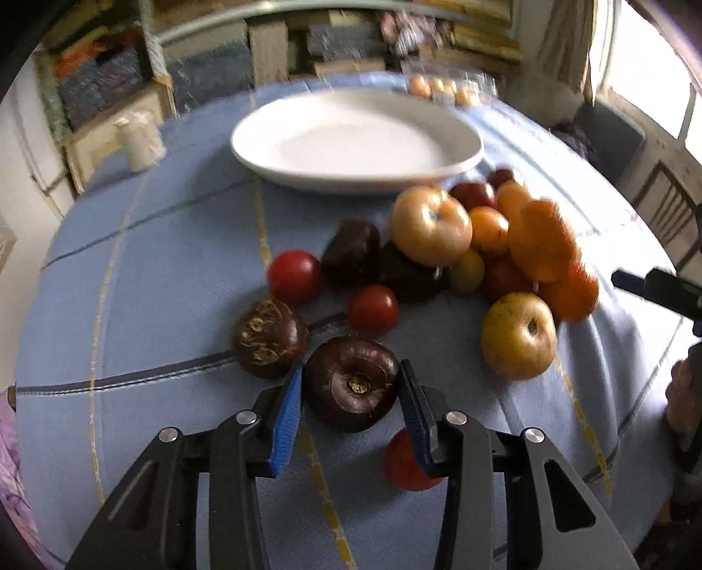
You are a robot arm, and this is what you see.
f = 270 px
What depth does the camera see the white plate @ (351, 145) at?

10.1 in

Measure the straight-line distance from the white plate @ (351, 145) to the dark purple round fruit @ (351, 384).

9.8 in

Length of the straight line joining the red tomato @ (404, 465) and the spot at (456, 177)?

9.6 in

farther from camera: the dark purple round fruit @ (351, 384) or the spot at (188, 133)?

the spot at (188, 133)

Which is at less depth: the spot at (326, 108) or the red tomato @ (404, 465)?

the red tomato @ (404, 465)

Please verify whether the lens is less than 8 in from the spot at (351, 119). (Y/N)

N

